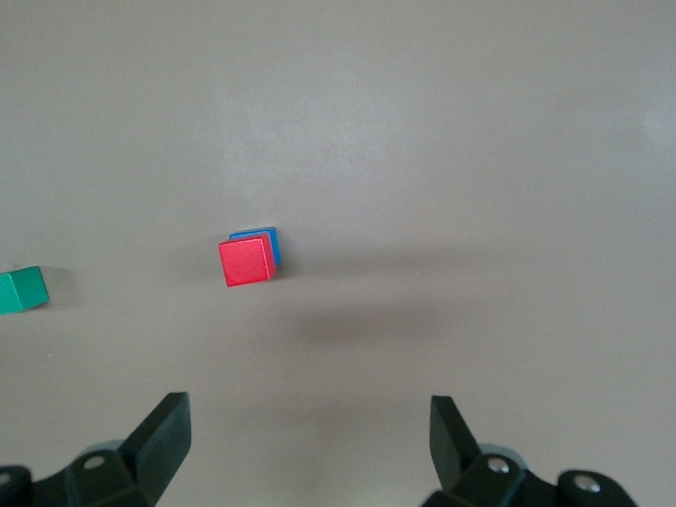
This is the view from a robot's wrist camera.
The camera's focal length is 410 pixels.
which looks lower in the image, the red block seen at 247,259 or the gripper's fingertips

the gripper's fingertips

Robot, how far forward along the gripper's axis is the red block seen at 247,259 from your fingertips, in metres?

0.286

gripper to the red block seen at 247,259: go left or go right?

left

